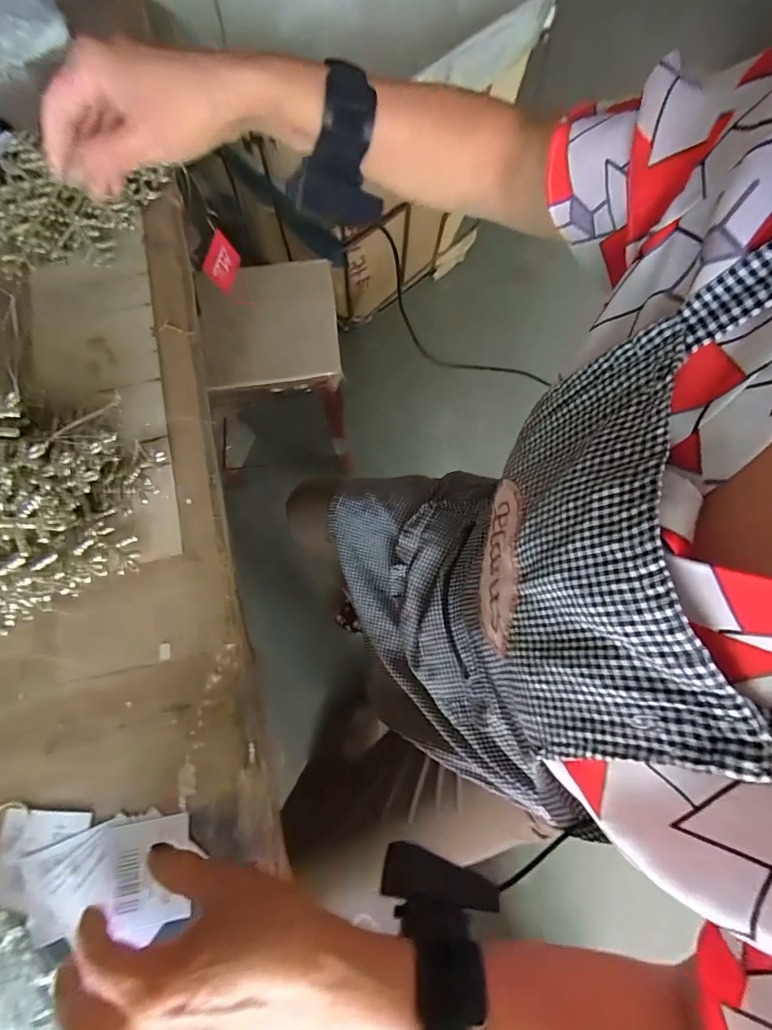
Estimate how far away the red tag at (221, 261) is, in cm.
57.1
